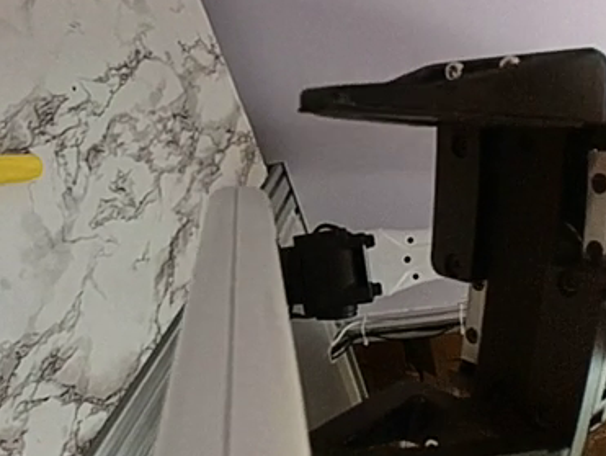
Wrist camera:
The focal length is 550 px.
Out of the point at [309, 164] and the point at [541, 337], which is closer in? point at [541, 337]
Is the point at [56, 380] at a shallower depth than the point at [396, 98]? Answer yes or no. no
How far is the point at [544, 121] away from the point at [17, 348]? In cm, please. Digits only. 31.6
